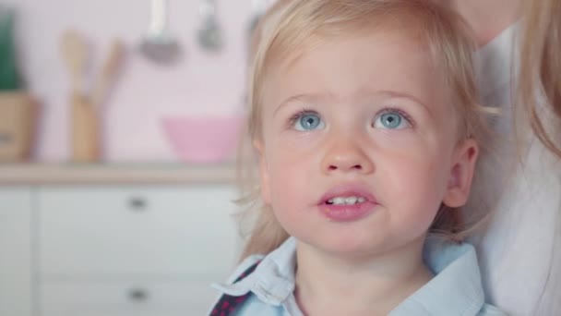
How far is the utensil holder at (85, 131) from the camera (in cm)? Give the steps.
Opposite edges: (85, 96), (86, 162)
Actual size ≈ 21.2 cm
Apparent size = √((86 - 85)² + (162 - 96)²) = 66 px
Focal length ≈ 750 px
Depth = focal length × actual size / apparent size = 750 × 21.2 / 66 = 240.9 cm
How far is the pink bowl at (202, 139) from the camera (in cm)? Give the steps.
Opposite edges: (162, 125), (242, 125)
Actual size ≈ 23.7 cm
Apparent size = 242 - 162 = 80 px
Depth = focal length × actual size / apparent size = 750 × 23.7 / 80 = 222.2 cm
